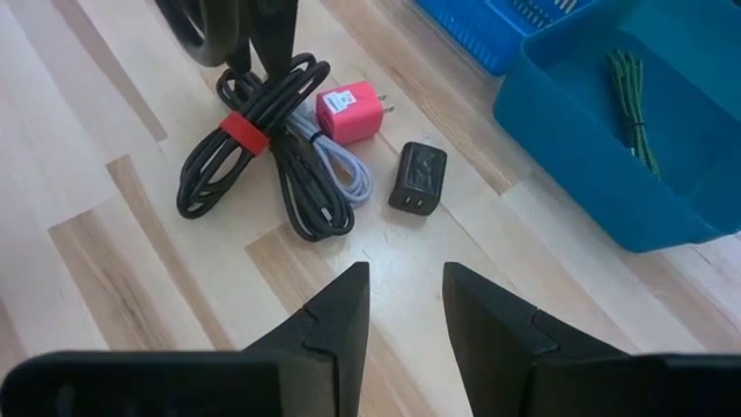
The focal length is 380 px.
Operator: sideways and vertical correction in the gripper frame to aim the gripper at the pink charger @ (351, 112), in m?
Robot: 0.025m to the left, then 0.028m up
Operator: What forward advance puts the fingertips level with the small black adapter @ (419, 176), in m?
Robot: 0.144m
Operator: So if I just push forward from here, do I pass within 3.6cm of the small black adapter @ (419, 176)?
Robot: yes
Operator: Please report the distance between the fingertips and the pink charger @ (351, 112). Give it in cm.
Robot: 17.6cm
